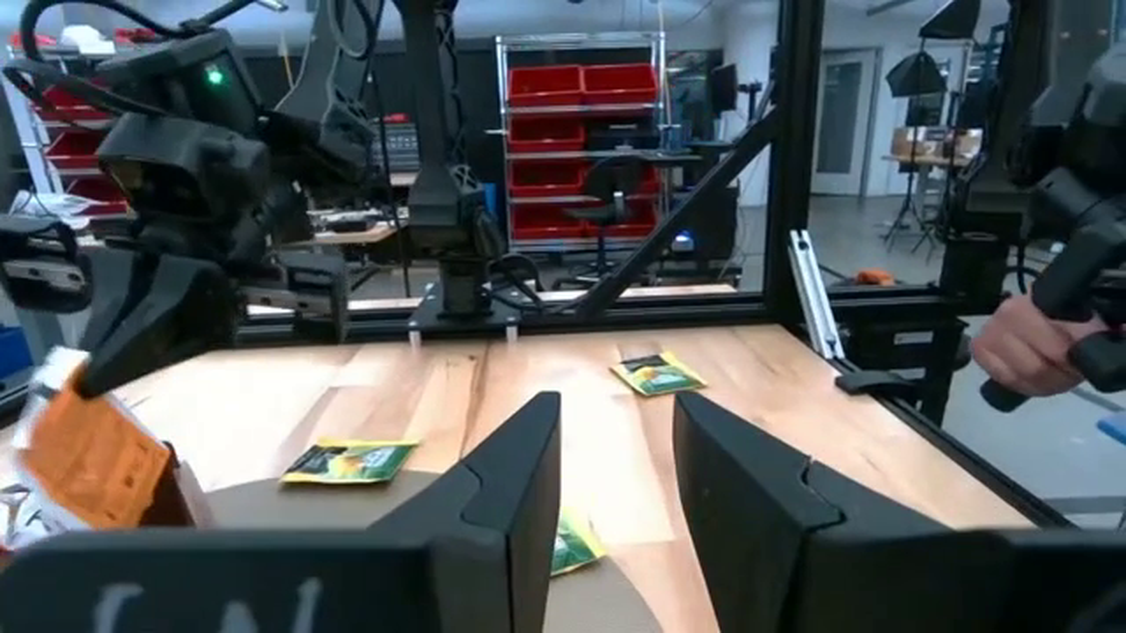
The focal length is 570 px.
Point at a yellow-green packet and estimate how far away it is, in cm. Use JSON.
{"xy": [338, 459], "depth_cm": 39.4}
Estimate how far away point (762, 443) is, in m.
0.08
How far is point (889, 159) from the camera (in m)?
4.42
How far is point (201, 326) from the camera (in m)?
0.30
